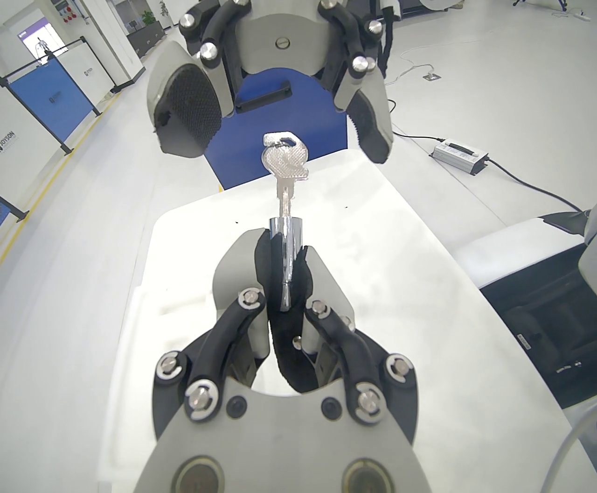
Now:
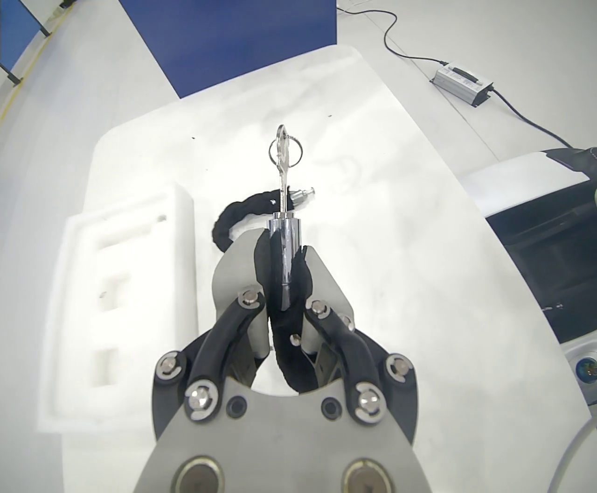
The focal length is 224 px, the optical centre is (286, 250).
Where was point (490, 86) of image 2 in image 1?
[486, 156]
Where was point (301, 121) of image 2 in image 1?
[324, 210]
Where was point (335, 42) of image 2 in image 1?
[346, 146]
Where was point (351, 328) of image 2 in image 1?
on the gripper
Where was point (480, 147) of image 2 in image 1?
[483, 211]
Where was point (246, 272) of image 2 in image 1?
moved
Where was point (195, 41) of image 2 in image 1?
[239, 149]
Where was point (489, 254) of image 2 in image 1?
[489, 324]
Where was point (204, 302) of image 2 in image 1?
hidden
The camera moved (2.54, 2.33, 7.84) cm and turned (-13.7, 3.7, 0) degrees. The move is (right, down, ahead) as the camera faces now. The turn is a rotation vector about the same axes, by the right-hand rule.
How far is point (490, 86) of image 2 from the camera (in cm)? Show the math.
Same point in image 1: (486, 156)
Lens distortion: too large to triangulate
Depth by eye ~ 99.8 cm
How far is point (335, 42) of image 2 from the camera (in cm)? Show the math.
Same point in image 1: (346, 146)
Lens distortion: too large to triangulate
Depth by eye ~ 49.1 cm
